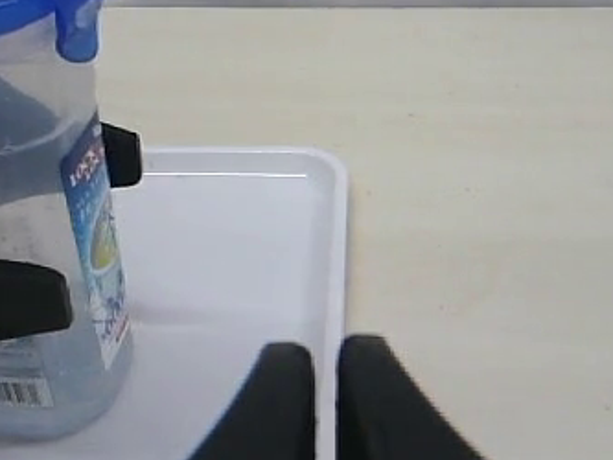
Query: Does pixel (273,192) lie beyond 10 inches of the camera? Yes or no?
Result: Yes
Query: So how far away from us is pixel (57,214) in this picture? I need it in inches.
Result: 11.4 inches
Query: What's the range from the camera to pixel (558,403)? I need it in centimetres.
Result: 37.1 centimetres
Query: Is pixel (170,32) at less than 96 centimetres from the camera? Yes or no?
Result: Yes
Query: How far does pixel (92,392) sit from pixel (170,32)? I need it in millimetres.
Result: 389 millimetres
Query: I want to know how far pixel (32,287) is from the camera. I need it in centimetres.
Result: 27.2 centimetres
